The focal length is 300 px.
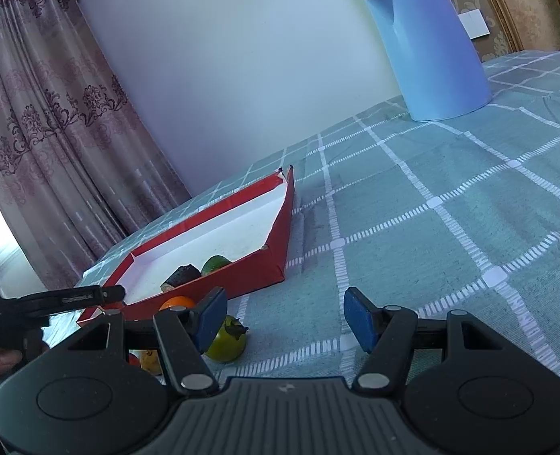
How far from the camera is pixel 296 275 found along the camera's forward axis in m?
0.249

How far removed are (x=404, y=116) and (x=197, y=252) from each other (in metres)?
0.409

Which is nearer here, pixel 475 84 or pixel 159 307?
pixel 159 307

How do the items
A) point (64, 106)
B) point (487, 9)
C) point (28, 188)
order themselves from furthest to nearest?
point (64, 106) > point (28, 188) > point (487, 9)

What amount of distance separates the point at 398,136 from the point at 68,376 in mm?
445

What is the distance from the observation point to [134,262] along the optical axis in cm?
49.1

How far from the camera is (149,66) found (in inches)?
46.78

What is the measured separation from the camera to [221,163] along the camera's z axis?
137.6 cm

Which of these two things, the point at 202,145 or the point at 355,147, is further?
the point at 202,145

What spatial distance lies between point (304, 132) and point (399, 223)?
1011mm

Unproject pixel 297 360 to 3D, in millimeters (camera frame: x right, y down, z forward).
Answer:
(10, 80, 169)

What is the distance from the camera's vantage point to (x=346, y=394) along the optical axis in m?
0.054

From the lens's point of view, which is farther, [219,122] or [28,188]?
[219,122]

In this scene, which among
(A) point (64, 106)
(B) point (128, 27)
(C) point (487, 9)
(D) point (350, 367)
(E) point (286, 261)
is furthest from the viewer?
(B) point (128, 27)

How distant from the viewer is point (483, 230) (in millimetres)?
171

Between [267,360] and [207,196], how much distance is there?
56.3 centimetres

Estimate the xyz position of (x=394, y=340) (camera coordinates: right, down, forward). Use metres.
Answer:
(0.030, 0.030, 0.072)

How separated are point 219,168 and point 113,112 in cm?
63.6

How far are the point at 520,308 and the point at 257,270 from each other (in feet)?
0.636

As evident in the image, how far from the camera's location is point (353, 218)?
0.280 m

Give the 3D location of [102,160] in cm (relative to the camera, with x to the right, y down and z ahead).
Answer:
(-77.2, -28.5, 112.4)

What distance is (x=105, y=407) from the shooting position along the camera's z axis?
1.72 inches

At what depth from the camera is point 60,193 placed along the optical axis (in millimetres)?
934
